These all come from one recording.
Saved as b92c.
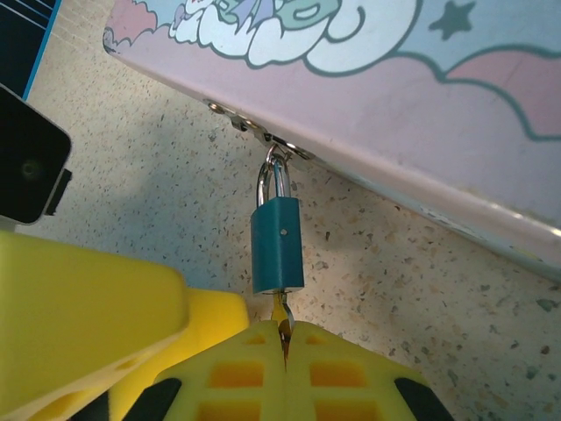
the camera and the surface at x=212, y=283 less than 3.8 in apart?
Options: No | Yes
No
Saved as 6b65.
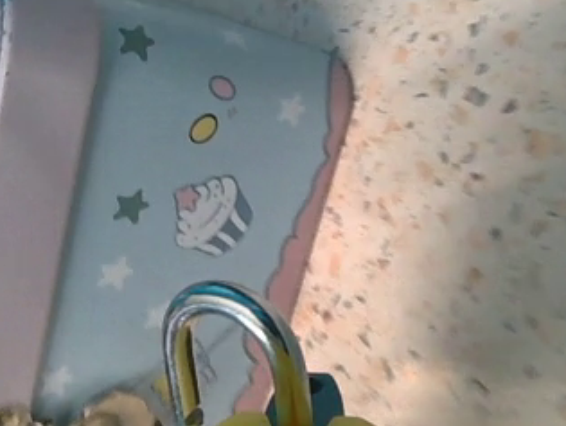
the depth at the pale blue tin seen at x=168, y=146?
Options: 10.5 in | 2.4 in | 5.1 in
5.1 in
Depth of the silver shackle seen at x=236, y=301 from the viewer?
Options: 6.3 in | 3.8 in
3.8 in
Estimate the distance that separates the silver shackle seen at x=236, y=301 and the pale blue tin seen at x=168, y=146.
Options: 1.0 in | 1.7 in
1.7 in
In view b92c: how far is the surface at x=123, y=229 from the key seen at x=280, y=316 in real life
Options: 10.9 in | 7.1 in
7.1 in
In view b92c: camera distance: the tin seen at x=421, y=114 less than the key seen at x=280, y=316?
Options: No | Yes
Yes
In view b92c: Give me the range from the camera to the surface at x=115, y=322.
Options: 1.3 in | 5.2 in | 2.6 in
2.6 in
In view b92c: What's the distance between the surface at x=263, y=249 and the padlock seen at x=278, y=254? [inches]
0.2 in
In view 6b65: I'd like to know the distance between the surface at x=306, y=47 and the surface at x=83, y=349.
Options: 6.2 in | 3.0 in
3.0 in
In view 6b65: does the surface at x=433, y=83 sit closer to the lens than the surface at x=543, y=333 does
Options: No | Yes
No
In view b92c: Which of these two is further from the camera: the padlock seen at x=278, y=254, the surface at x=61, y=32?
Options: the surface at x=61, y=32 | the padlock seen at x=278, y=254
the surface at x=61, y=32
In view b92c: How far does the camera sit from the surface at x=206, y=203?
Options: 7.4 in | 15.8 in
7.4 in
